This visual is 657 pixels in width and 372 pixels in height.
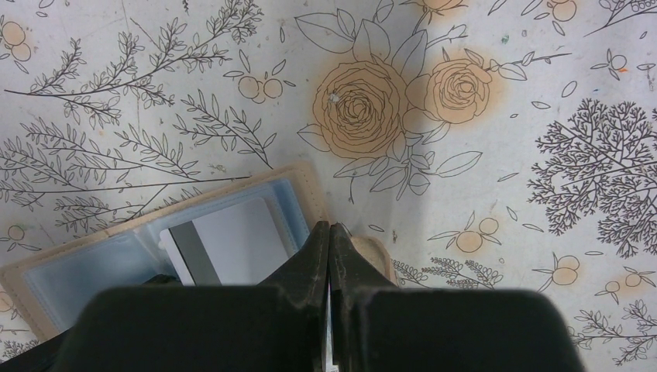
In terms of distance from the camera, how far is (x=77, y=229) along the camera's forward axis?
163mm

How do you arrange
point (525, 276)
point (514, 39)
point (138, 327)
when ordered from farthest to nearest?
point (525, 276)
point (514, 39)
point (138, 327)

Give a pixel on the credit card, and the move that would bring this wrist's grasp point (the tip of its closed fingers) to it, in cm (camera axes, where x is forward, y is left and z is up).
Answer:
[235,241], offset (0.3, 4.3, -0.5)

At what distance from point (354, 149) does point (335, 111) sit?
0.72 inches

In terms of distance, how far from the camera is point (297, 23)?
5.35 inches

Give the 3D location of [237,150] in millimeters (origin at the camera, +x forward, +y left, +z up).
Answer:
(149, 42, 17)

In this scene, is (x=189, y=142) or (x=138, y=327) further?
(x=189, y=142)

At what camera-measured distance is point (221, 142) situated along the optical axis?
0.488ft

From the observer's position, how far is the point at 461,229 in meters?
0.15

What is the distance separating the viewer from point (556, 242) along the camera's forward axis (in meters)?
0.15

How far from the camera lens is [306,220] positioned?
15.5 cm

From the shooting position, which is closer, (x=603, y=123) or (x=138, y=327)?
(x=138, y=327)

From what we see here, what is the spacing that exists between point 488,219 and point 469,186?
1.8cm

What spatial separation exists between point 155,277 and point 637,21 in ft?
0.77

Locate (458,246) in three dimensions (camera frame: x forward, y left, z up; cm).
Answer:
(15.3, -5.8, -2.6)

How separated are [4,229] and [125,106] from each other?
0.09 metres

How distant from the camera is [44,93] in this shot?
0.488 ft

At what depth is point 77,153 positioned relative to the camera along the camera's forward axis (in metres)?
0.15
